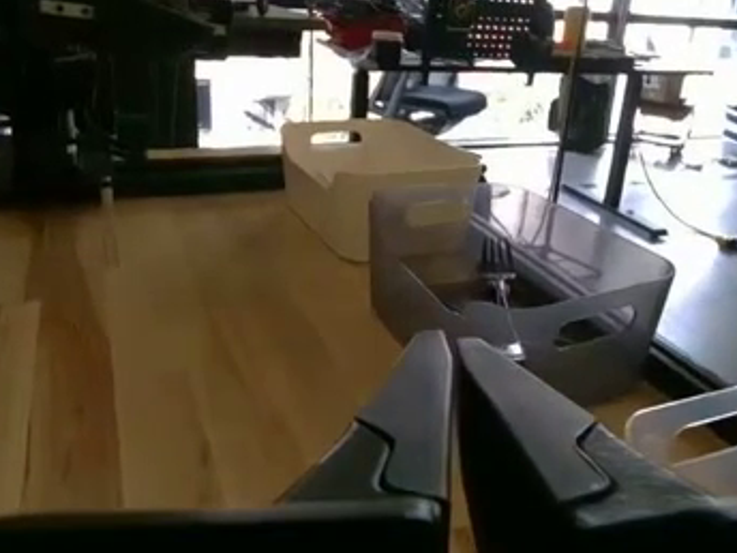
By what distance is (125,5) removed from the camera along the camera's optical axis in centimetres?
51.3

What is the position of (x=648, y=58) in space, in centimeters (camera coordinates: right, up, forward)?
(128.5, 99.9, 308.7)

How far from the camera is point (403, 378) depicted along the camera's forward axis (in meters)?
0.087

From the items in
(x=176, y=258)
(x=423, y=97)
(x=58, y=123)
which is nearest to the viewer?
(x=176, y=258)

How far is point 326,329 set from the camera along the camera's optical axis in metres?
0.491

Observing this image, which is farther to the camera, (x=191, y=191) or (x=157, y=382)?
(x=191, y=191)

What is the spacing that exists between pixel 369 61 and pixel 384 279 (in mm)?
2103

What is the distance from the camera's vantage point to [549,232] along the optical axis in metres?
0.522

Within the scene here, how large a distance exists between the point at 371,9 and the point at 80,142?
6.903 feet

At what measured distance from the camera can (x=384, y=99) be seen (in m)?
3.512

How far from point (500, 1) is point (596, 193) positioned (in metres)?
1.514

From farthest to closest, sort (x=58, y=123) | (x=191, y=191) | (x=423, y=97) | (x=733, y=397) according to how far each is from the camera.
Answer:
1. (x=423, y=97)
2. (x=191, y=191)
3. (x=58, y=123)
4. (x=733, y=397)

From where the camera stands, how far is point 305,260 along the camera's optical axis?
0.600m

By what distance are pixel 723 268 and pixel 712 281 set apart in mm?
173

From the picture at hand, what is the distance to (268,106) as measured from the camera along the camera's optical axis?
368.4 centimetres

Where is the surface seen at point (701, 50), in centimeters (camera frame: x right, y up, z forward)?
(226.8, 153.7, 454.7)

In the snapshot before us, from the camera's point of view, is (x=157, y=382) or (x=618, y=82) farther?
(x=618, y=82)

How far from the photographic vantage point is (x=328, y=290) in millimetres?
549

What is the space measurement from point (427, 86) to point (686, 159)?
5.947ft

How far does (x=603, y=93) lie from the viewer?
11.747 feet

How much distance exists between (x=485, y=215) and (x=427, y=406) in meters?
0.494

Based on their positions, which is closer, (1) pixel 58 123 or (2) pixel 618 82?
(1) pixel 58 123

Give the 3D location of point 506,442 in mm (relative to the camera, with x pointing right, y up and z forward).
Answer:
(15, -17, 73)
